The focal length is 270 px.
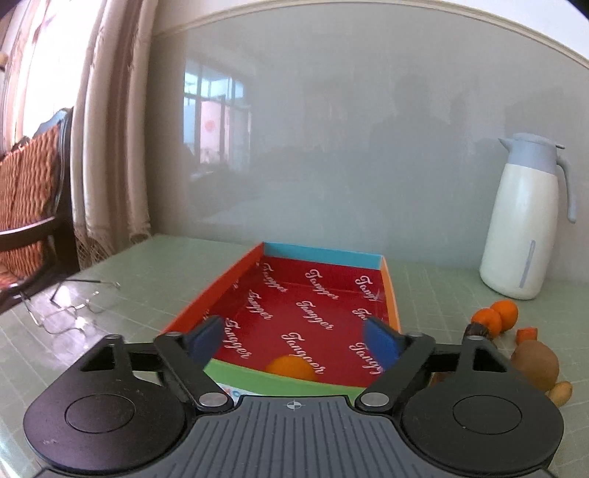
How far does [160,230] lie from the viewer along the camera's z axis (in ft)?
2.122

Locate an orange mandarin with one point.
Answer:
(293, 368)

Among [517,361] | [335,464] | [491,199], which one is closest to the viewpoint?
[335,464]

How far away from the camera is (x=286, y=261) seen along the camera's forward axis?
14.89 inches

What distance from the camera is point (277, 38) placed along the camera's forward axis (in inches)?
17.00

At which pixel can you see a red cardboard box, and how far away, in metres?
(313, 294), 0.357 metres

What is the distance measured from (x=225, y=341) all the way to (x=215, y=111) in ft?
1.573

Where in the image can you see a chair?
(33,206)

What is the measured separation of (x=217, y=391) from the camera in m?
0.065

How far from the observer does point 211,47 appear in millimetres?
470

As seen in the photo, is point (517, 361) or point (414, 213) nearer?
point (517, 361)

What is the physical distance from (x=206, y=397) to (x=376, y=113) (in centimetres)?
50.4

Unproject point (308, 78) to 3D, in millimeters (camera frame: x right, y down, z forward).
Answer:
(28, -336, 447)

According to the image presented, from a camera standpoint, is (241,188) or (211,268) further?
(241,188)

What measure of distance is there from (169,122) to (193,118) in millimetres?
73

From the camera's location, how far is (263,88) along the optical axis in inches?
18.73

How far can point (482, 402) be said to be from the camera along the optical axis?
5.1 cm

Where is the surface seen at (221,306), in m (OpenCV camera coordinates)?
(-0.072, 0.051, 0.268)

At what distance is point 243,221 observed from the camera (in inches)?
22.58

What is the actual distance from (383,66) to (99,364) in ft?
1.821
